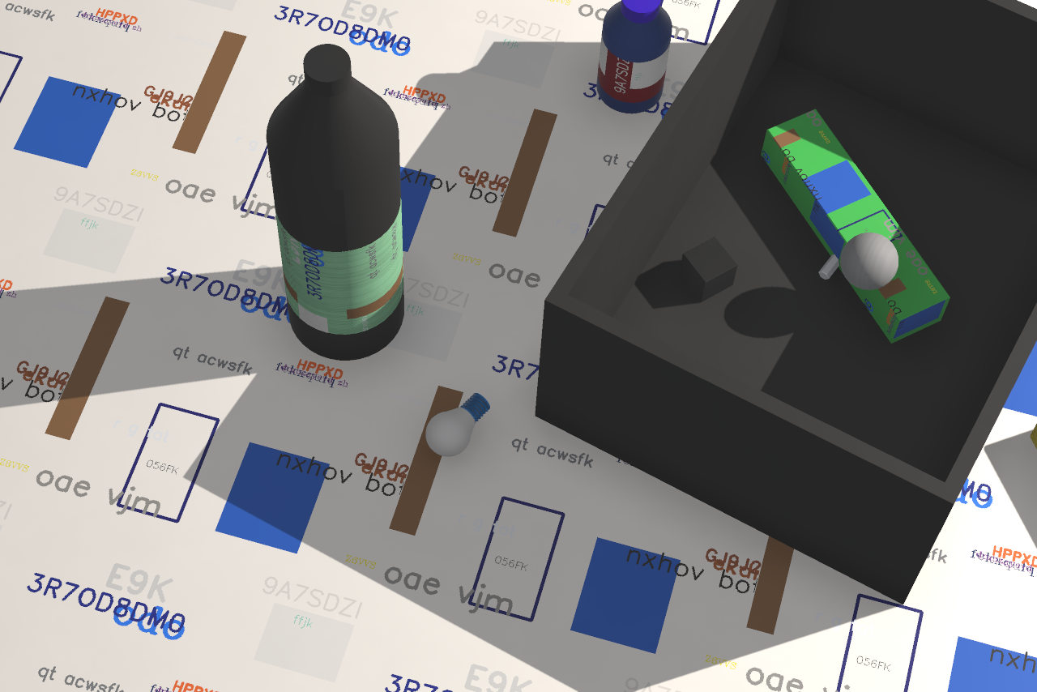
### Give an estimate of the distance between the bottle at (338,209) and the ball at (869,261). In m, please. Leave out the unit.
0.41

### Depth estimate for the bottle at (338,209), please. In m, please. Leave out the unit.
1.39

### If I'm looking through this camera, how far away is the ball at (869,261) in m? Leave out the unit.
1.54

